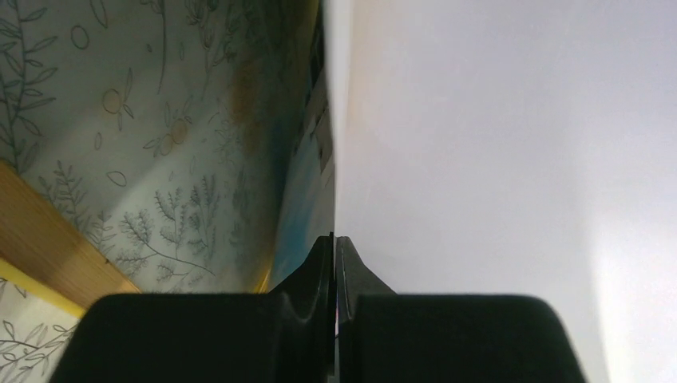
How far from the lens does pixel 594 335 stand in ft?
2.240

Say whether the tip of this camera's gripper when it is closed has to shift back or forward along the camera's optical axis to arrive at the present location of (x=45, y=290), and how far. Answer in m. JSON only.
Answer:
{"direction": "back", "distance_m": 0.039}

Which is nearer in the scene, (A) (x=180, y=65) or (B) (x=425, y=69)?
(A) (x=180, y=65)

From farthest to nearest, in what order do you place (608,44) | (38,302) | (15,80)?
(608,44) → (38,302) → (15,80)

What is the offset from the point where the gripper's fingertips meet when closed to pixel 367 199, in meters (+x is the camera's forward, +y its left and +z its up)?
(0.447, -0.050, 0.011)

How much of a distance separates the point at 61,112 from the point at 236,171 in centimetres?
13.6

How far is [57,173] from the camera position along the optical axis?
4.10 inches

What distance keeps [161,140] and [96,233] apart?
0.046 meters

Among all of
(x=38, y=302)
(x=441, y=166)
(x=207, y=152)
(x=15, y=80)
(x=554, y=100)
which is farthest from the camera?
(x=441, y=166)

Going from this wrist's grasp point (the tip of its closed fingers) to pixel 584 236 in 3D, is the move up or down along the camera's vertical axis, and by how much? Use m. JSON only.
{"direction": "down", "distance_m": 0.045}

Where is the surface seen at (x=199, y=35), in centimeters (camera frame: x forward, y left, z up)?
(15.4, 6.4, 7.2)

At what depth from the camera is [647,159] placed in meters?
0.414

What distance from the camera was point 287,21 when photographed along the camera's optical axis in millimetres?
249

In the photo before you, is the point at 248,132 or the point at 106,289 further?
the point at 248,132

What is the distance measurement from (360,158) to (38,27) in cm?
46.4

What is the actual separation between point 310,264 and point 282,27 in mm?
201

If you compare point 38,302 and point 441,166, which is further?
point 441,166

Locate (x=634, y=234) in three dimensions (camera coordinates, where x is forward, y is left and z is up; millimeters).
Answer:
(492, -427, -57)

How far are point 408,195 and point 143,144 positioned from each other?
0.468 metres

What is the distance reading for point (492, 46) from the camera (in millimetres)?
377

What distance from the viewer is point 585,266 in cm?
56.1

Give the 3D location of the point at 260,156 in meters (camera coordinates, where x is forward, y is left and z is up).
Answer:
(0.274, 0.063, 0.031)

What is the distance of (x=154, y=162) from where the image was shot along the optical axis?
147 millimetres

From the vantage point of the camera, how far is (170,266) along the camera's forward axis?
183 mm

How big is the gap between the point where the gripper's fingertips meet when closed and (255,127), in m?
0.132

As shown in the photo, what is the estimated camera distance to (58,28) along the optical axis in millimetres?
93

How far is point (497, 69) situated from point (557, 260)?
361 mm
